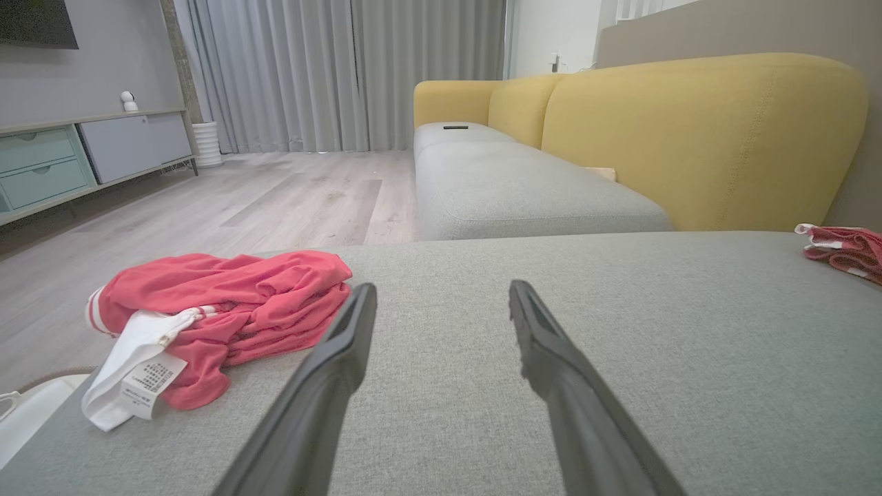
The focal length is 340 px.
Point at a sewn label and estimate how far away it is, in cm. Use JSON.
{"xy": [154, 373], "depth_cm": 23.3}
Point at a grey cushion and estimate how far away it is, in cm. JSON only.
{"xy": [724, 329], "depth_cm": 30.4}
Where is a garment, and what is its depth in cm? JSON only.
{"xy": [277, 297], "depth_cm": 28.8}
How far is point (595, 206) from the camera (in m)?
0.767
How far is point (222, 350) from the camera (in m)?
0.263
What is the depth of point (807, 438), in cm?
21.5
